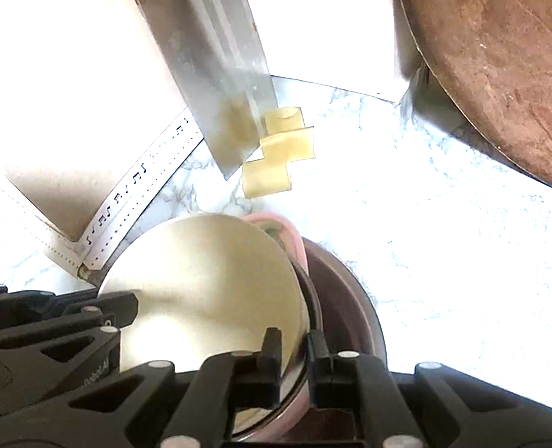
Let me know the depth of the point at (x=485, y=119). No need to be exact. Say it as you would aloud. Ten inches
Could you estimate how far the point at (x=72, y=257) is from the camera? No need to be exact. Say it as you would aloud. Ten inches
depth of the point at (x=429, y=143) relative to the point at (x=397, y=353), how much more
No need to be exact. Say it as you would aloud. Four inches
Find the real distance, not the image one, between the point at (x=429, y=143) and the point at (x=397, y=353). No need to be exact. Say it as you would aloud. Eight inches
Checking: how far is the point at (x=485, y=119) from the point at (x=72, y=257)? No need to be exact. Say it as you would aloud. Fourteen inches
